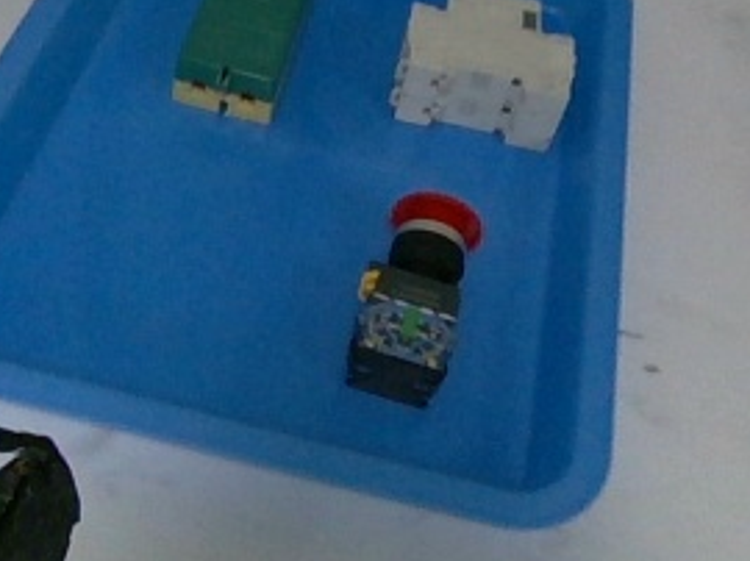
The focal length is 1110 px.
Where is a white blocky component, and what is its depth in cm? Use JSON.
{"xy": [479, 65], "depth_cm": 47.5}
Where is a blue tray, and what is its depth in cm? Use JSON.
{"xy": [115, 254], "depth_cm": 42.5}
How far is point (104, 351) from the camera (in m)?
0.40
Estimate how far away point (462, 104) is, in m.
0.49
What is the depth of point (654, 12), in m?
0.59
